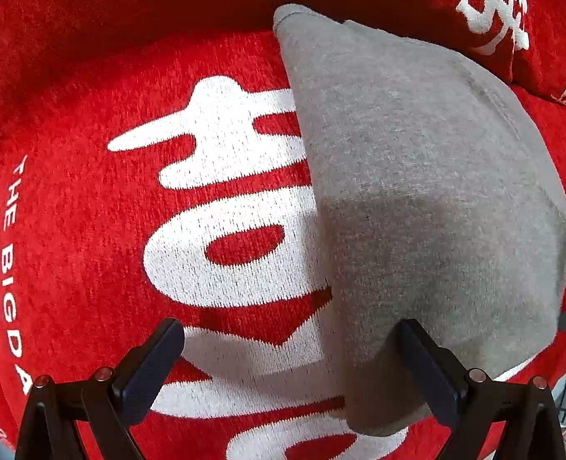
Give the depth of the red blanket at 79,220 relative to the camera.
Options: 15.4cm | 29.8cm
15.4cm
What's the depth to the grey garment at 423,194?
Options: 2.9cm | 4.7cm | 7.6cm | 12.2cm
12.2cm
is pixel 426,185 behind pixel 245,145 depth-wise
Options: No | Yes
No
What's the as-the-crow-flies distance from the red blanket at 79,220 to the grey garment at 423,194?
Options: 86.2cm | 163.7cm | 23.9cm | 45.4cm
23.9cm
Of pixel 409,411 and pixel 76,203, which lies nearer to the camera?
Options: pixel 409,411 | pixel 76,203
pixel 409,411
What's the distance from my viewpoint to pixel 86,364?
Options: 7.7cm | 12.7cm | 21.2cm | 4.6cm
12.7cm
